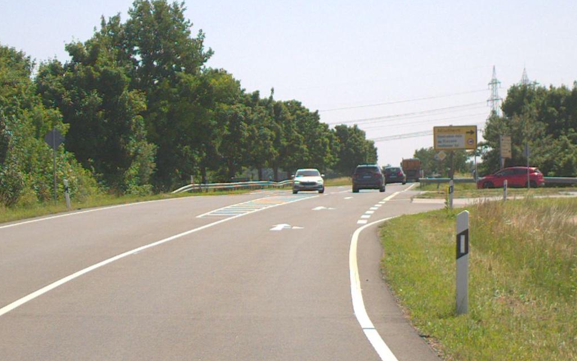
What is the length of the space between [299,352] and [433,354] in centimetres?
109

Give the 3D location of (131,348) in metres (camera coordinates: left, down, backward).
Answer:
(1.30, 1.38, -15.84)

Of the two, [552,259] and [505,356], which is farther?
[552,259]

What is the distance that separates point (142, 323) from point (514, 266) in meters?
12.6

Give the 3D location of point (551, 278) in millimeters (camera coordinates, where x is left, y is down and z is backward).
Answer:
(-3555, 1315, -26140)

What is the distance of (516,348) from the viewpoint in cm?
1627

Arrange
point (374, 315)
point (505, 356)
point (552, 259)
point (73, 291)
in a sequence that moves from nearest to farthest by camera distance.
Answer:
point (505, 356)
point (374, 315)
point (73, 291)
point (552, 259)

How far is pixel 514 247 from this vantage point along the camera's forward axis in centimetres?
3306

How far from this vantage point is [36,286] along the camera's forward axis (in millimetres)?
23819

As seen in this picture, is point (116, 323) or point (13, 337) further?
point (116, 323)

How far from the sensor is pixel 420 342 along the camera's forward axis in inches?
659

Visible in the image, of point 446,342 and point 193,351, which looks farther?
point 446,342

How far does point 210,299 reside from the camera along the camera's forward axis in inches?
859

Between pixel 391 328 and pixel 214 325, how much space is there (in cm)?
168

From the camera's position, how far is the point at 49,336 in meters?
16.9

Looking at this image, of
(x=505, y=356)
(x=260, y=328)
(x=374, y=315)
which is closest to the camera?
(x=505, y=356)

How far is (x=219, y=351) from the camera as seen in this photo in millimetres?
15720

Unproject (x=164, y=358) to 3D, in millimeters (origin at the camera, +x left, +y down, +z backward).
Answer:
(971, 1383, -15016)

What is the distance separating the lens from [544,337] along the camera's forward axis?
1766 cm

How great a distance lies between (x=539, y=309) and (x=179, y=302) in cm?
403

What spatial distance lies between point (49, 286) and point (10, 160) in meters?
46.3

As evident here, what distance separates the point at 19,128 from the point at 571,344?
57.0 m

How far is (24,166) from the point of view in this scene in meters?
72.6
